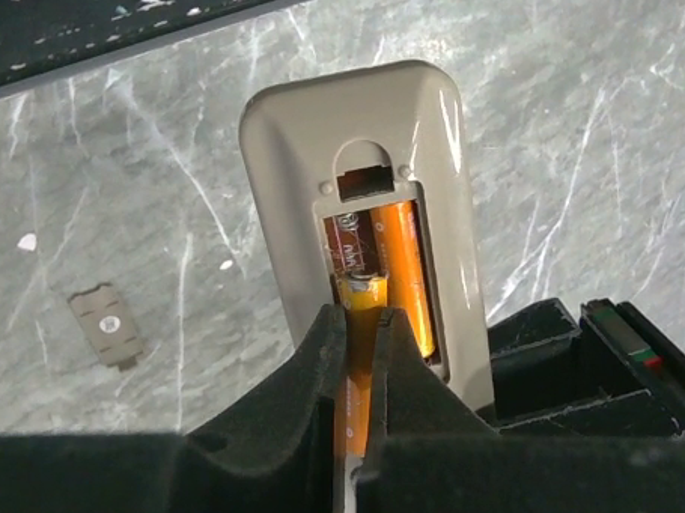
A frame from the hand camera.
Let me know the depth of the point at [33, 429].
It's roughly 40.6 cm from the lens.
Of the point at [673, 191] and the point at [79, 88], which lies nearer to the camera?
The point at [79, 88] is closer.
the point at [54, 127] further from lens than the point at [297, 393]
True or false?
true
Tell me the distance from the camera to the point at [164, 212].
Its depth is about 36.3 cm.
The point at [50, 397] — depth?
The depth is 39.8 cm.
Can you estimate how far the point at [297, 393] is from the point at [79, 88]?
They're about 26.5 cm apart.
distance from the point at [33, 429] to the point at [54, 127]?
Estimated: 19.3 cm.
